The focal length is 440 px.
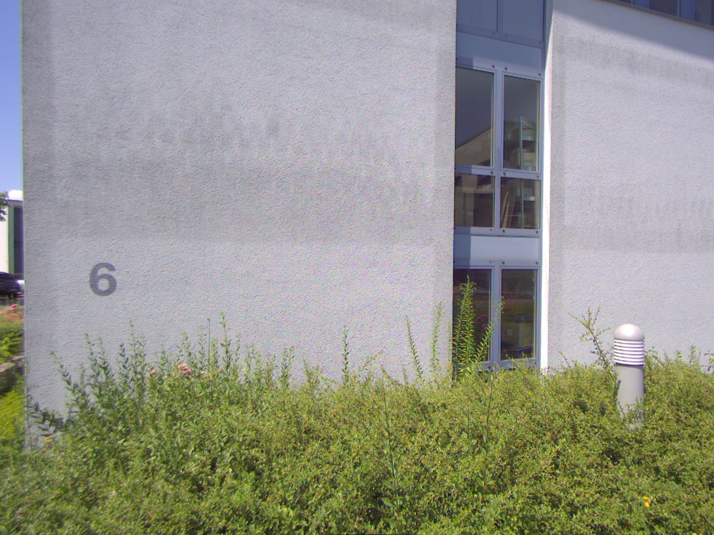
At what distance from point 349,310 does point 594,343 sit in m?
4.78

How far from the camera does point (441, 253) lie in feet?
22.8

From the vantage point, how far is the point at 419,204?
6.79 metres

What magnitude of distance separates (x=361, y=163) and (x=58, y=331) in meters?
4.41

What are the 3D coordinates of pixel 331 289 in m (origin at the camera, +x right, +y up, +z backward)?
(-0.36, -0.31, -6.44)

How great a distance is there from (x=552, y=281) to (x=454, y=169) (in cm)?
270

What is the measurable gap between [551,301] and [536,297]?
10.5 inches

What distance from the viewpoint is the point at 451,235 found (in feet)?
23.7

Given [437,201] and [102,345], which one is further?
[437,201]

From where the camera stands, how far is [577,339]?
309 inches

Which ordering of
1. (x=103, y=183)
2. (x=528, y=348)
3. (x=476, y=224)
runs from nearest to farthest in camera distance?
(x=103, y=183) < (x=476, y=224) < (x=528, y=348)

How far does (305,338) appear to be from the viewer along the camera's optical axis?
6.31 metres

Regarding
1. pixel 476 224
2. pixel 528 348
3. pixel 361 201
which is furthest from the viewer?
pixel 528 348

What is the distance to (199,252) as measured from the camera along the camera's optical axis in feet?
19.2

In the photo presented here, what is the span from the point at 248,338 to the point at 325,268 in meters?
1.43

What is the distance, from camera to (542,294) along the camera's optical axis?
7653mm

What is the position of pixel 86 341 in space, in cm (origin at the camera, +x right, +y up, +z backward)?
(-328, -87, -545)

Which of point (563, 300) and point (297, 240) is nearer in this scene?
point (297, 240)

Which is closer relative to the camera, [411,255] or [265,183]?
[265,183]

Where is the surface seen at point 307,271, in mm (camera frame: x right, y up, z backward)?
(-700, -59, -6306)

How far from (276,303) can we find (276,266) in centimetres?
50

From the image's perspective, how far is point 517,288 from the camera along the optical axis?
8.42 meters

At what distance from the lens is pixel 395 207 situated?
6.69 metres
